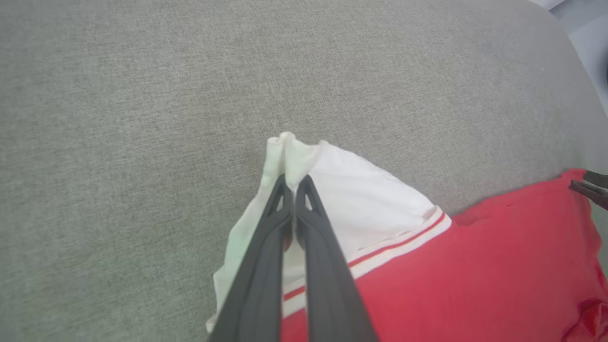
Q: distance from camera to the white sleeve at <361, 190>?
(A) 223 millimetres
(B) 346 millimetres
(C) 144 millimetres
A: (C) 144 millimetres
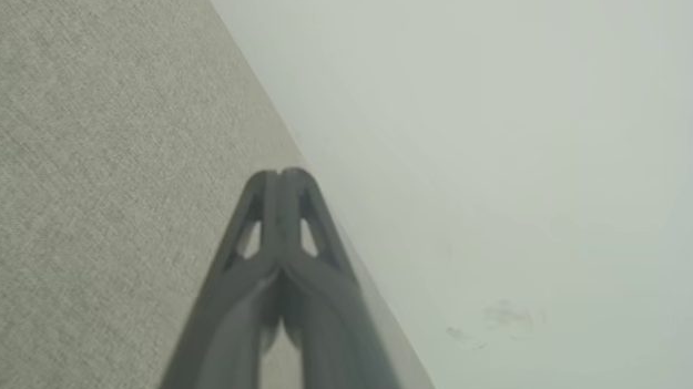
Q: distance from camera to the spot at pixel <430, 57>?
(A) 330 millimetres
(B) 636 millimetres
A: (B) 636 millimetres
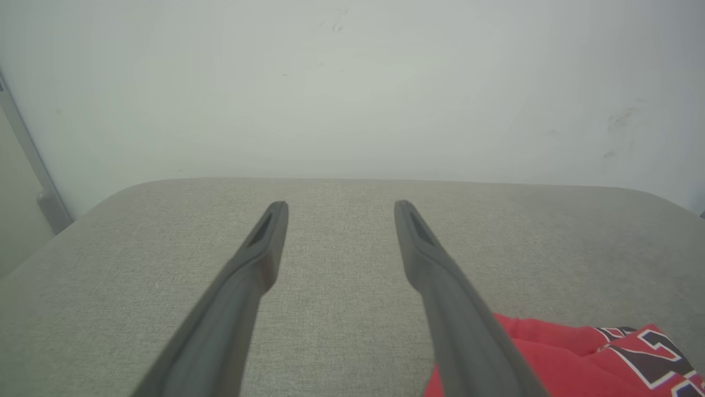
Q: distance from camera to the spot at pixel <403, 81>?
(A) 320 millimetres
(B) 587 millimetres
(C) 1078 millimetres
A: (B) 587 millimetres
